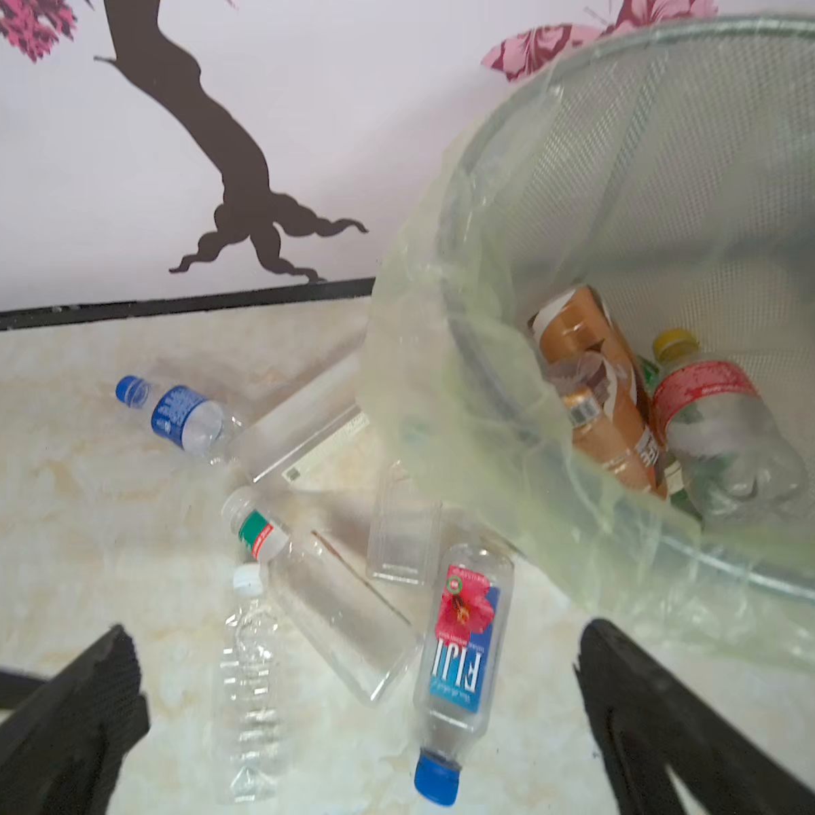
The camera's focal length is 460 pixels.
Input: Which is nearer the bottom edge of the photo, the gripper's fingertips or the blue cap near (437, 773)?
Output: The blue cap near (437, 773) is nearer the bottom of the photo than the gripper's fingertips.
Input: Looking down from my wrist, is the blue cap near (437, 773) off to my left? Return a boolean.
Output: False
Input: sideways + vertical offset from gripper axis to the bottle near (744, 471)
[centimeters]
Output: It's 25.0cm to the right and 8.8cm down in the gripper's frame.
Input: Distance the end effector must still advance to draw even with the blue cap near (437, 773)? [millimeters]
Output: 111mm along the approach axis.
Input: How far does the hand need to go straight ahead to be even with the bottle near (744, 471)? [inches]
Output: About 6.8in.
